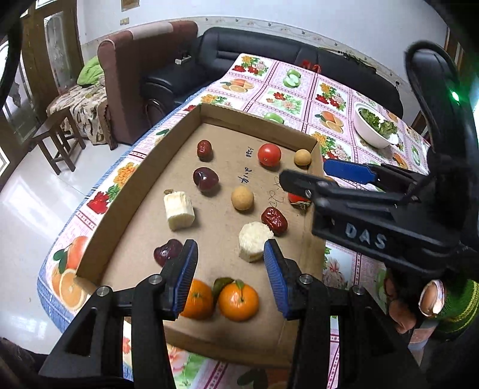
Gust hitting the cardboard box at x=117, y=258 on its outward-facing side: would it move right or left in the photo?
right
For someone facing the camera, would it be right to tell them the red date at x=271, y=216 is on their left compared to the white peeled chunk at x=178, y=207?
yes
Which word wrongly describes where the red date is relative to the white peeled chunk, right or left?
left
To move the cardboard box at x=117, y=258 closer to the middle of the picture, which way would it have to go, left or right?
right
